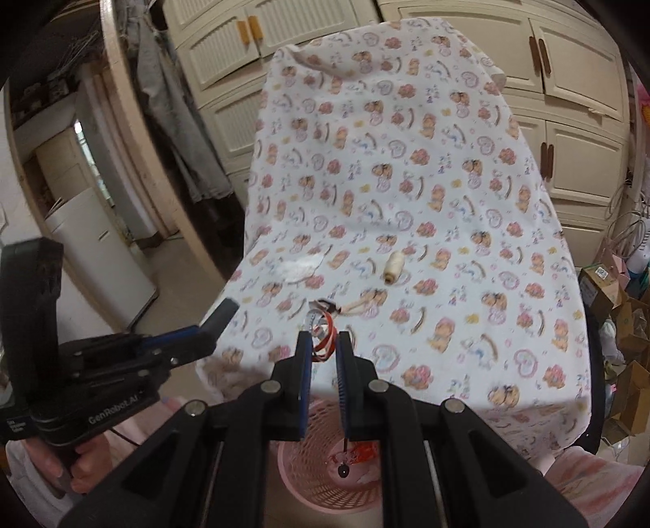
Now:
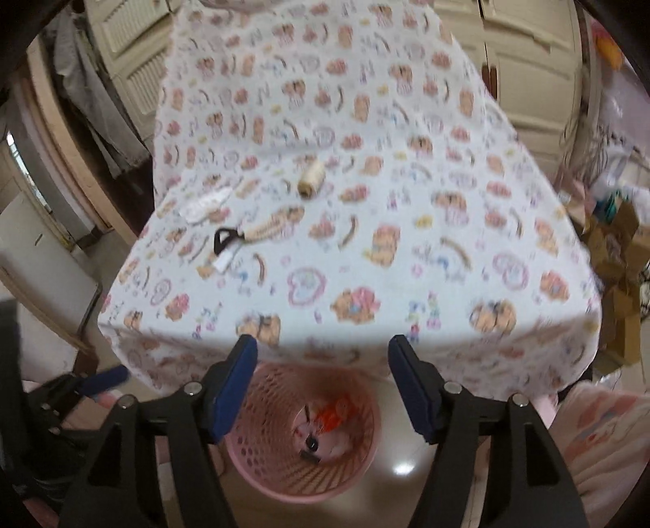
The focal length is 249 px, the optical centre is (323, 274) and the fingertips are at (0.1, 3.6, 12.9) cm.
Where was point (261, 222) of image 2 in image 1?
[353, 300]
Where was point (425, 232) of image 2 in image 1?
[472, 328]
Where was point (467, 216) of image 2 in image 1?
[505, 315]
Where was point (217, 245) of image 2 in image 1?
[315, 310]
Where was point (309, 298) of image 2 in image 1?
[387, 368]
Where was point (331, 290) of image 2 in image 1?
[403, 364]
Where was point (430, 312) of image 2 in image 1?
[464, 388]
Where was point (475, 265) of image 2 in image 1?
[501, 357]
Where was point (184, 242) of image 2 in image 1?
[281, 298]
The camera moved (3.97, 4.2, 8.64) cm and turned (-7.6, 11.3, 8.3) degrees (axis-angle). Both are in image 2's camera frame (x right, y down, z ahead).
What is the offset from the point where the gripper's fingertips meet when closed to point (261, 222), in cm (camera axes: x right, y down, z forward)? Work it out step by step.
In image 1: (353, 300)
Lens distortion: small
Corrected for the turn = (353, 300) rotated by (7.6, -11.3, -8.3) degrees = (305, 266)
Parallax in x = 305 - 261 = 44 px
Pixels from centre = 305 - 323 = -18 px
Depth = (focal length * move right - pixels from centre * move ahead) / parallax = (249 * 3.97 - (-18) * 8.64) / 44 = (988.53 - (-155.52)) / 44 = 1144.05 / 44 = 26.0 cm
Right of the camera ~ -6.6 cm
Down from the camera ~ -5.6 cm
From the fingertips = (right, down, depth) - fingertips = (-6.6, -5.6, 26.0) - (0.1, 3.6, 12.9) = (-6.7, -9.2, 13.1) cm
If I closed now, would that point be between the fingertips? no
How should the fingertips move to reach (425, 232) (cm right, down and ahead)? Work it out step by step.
In image 1: (472, 328)
Lens distortion: too large to triangulate
Estimated depth ~ 19.9 cm
Right of the camera ~ 8.8 cm
Down from the camera ~ -3.6 cm
From the fingertips = (right, down, depth) - fingertips = (8.8, -3.6, 19.9) - (0.1, 3.6, 12.9) = (8.7, -7.2, 7.0) cm
If I closed now, would that point be between the fingertips? no
